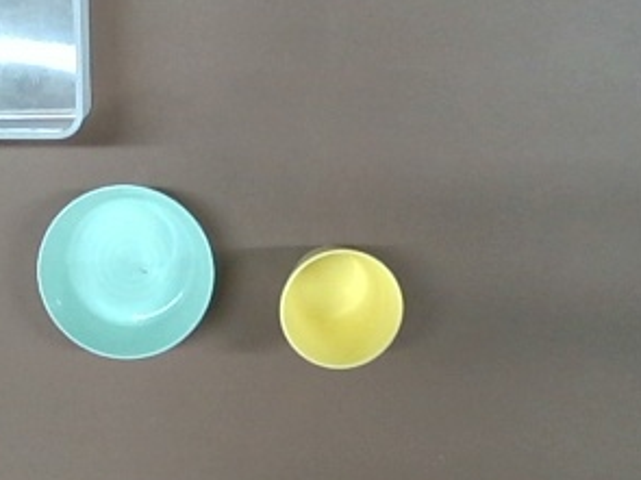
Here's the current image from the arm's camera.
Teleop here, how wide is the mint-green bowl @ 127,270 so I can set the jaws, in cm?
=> It's about 12.3 cm across.
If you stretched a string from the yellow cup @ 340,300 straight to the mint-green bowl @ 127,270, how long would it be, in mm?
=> Close to 154 mm.
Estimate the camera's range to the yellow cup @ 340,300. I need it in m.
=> 0.598 m, roughly.
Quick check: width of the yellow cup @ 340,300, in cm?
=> 8.3 cm, roughly.
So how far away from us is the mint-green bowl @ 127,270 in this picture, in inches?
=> It's 24.0 in away.
